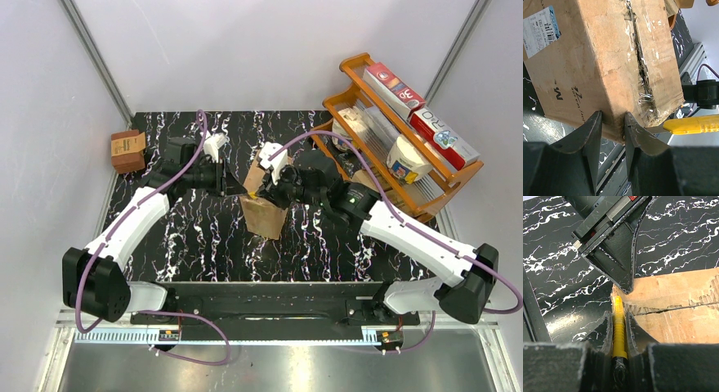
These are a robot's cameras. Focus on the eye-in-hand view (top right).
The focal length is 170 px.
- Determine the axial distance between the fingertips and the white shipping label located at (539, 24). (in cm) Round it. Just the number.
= 8
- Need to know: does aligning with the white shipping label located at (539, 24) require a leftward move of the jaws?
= Yes.
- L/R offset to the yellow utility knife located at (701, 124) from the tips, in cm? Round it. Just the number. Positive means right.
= +7
